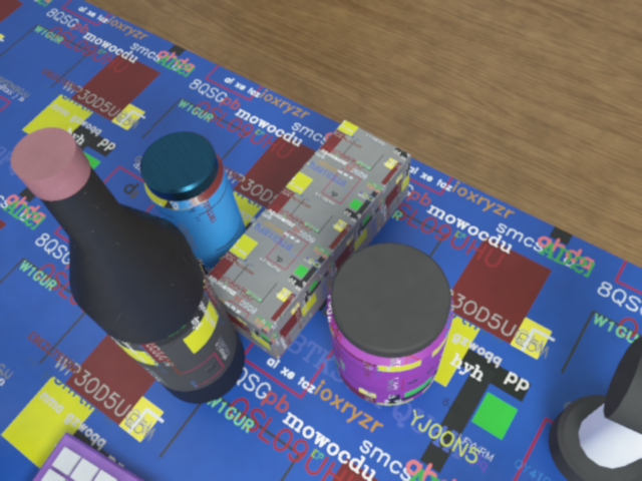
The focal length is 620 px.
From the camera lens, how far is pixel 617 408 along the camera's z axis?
344 mm

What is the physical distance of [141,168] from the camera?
45.9 cm

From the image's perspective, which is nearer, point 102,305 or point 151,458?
point 102,305

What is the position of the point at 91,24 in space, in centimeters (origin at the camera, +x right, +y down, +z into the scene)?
(-28.6, -26.9, 76.8)

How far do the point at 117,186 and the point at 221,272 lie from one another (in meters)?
0.203

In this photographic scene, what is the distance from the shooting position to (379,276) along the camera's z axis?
0.428m

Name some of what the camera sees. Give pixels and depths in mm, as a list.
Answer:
- box (309,235): 520 mm
- jar (193,193): 455 mm
- bottle (133,274): 345 mm

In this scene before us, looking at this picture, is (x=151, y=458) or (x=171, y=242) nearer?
(x=171, y=242)

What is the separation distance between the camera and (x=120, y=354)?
1.812 feet

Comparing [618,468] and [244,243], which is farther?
[244,243]

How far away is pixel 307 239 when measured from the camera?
0.519 meters

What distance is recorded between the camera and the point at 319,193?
54.0cm

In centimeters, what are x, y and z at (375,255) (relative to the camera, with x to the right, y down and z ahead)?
(3.9, 1.0, 43.6)

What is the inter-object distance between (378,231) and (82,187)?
1.132 feet

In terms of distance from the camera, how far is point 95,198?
0.304m

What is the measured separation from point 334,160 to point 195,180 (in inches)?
5.96

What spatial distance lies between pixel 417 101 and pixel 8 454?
1.364 metres

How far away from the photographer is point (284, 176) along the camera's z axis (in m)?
0.634
